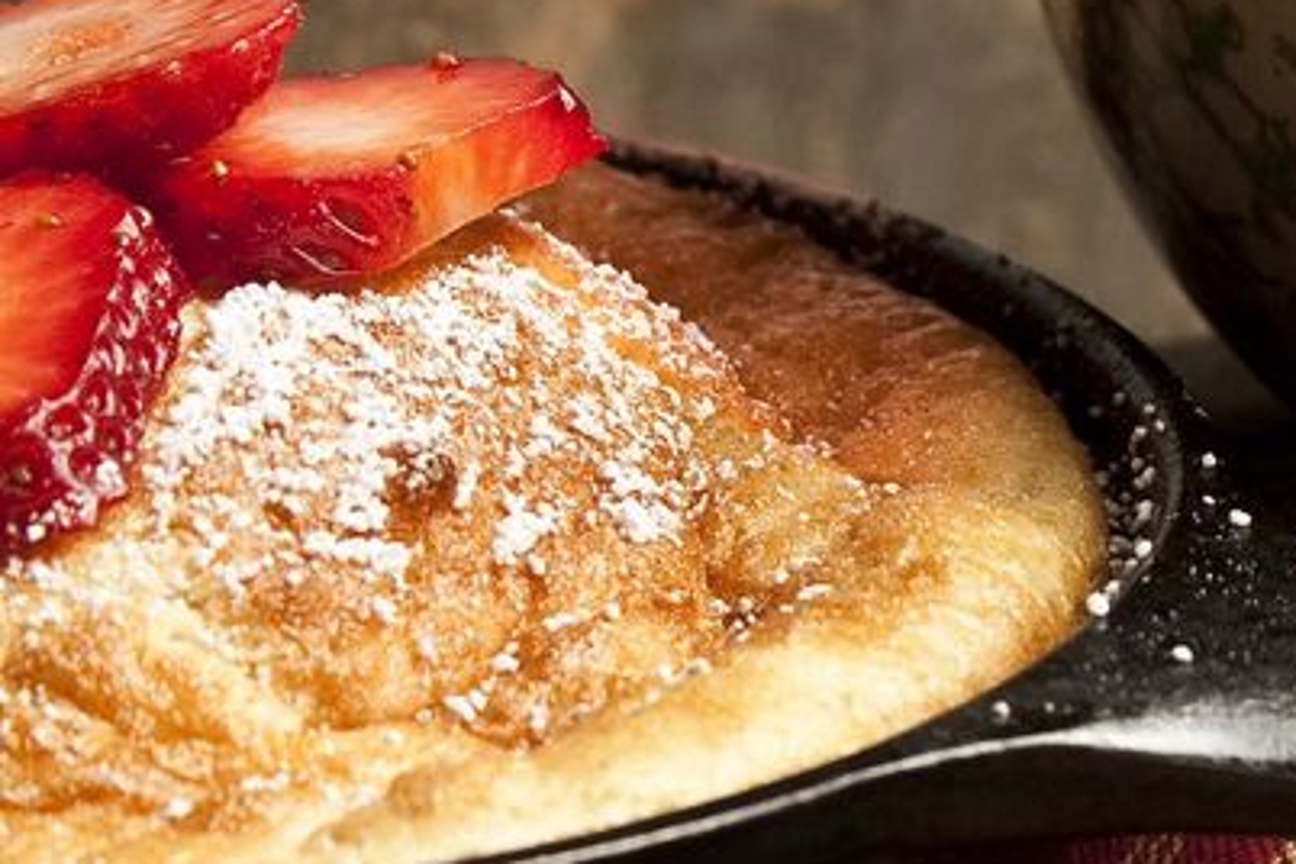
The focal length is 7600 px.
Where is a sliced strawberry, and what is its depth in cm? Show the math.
Location: (369, 166)
Edges: (166, 227), (578, 104)
Apparent span = sqrt((578 - 166)**2 + (227 - 104)**2) = 430 px
Real span ~ 3.0 cm
Depth = focal length * real span / apparent span = 7600 * 3.0 / 430 = 53.0 cm
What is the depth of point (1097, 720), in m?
0.497
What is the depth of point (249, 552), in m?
0.514
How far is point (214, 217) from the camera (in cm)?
53.3
